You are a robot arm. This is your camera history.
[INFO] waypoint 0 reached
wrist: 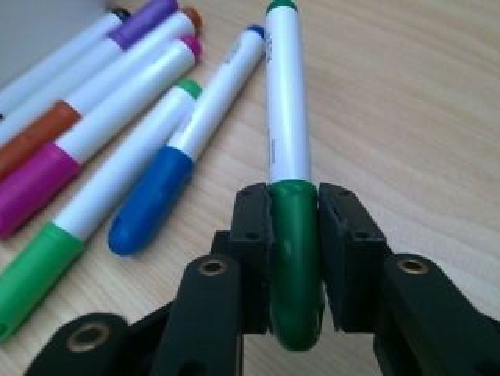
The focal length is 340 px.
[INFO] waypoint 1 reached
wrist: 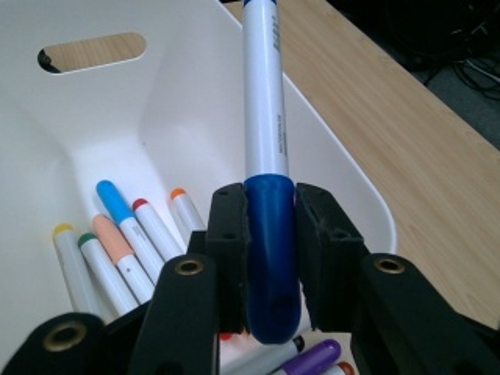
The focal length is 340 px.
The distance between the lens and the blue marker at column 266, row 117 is ten centimetres.
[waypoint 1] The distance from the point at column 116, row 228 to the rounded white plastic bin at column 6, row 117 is twelve centimetres.
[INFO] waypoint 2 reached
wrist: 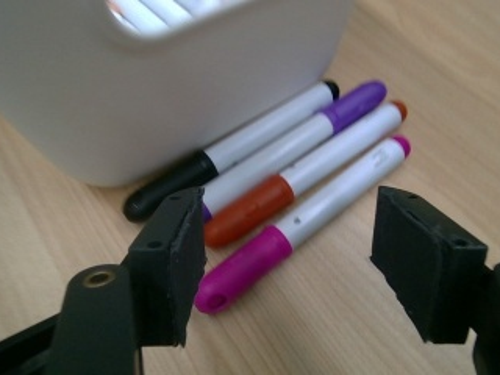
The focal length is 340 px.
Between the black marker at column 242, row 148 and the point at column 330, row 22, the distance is seven centimetres.
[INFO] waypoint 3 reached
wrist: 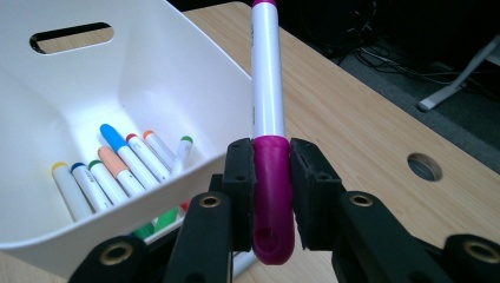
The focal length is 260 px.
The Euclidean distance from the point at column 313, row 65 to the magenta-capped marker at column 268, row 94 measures forty-one centimetres.
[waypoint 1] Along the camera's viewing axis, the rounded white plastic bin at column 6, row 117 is twenty-five centimetres out.
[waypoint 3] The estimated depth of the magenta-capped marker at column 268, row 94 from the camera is eleven centimetres.
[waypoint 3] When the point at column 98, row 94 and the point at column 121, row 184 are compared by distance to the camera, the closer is the point at column 121, row 184.
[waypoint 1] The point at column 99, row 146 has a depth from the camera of thirty-two centimetres.
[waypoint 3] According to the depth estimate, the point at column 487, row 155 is one hundred thirty-five centimetres from the camera.
